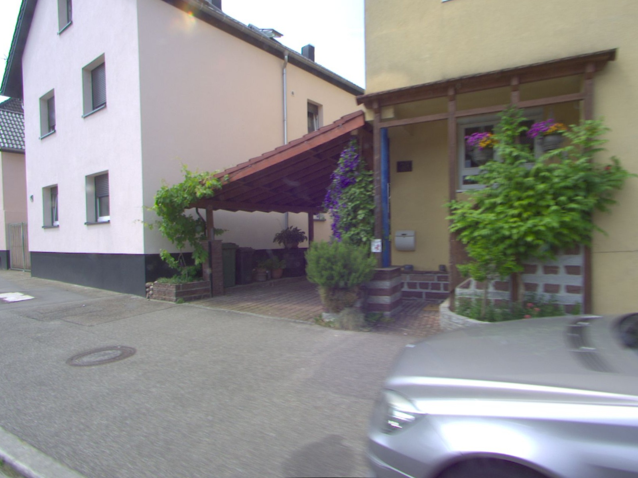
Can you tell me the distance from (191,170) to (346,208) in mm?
4995

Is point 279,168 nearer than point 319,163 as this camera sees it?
Yes

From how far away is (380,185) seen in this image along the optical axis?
20.9 feet

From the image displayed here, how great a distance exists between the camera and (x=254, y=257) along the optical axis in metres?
11.4

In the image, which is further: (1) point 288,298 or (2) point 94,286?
(2) point 94,286

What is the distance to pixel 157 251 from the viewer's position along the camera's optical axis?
9.19 meters

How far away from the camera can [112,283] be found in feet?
33.3

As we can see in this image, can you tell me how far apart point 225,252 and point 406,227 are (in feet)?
14.5

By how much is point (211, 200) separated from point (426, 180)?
16.0 feet

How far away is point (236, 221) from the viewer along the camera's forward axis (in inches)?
433

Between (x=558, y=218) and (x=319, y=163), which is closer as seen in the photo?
(x=558, y=218)

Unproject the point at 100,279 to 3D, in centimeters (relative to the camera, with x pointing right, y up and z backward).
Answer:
(-585, -104, -1060)

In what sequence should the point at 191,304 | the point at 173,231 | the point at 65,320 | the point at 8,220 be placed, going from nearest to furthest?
1. the point at 65,320
2. the point at 191,304
3. the point at 173,231
4. the point at 8,220

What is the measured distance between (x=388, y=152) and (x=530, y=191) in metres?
2.39

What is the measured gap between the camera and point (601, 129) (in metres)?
4.79

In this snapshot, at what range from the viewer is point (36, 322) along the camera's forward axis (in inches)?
269

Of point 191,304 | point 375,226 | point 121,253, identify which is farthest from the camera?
point 121,253

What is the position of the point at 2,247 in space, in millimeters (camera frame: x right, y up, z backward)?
(-14556, -361, -18397)

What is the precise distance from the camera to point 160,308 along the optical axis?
7750 mm

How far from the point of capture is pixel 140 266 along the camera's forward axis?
914 cm

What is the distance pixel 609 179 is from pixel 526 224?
1172 mm

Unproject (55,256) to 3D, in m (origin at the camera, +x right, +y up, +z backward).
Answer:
(-8.42, -0.53, -12.74)

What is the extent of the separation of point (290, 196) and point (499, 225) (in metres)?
6.04
